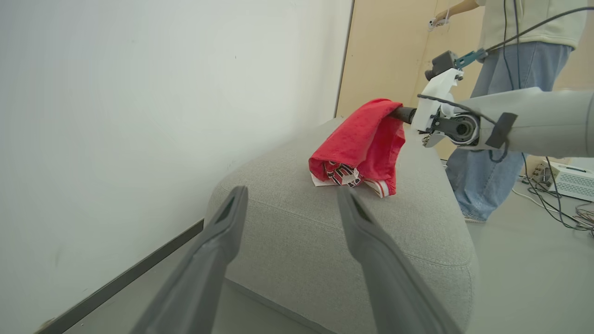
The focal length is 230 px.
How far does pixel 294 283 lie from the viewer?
1.470 ft

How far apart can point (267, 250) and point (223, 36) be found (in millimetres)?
677

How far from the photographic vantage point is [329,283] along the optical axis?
0.414 metres

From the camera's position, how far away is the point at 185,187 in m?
0.750

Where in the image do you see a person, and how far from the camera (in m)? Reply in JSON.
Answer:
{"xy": [495, 179], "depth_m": 0.873}

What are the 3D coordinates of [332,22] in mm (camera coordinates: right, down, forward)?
(231, -1006, 1432)

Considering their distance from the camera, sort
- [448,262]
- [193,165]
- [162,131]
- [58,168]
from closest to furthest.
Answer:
1. [448,262]
2. [58,168]
3. [162,131]
4. [193,165]

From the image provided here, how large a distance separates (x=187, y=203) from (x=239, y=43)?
1.938 feet

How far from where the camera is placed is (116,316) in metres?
0.549

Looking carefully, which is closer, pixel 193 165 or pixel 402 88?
pixel 193 165

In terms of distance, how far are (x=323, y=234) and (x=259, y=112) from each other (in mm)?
742

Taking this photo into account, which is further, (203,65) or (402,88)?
(402,88)

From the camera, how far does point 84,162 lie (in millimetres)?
472

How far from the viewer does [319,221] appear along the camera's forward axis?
423 mm

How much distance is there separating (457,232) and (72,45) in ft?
2.658

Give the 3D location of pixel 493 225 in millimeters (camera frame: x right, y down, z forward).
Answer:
(937, 232, 1028)

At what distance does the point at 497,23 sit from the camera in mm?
790

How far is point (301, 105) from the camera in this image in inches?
54.45
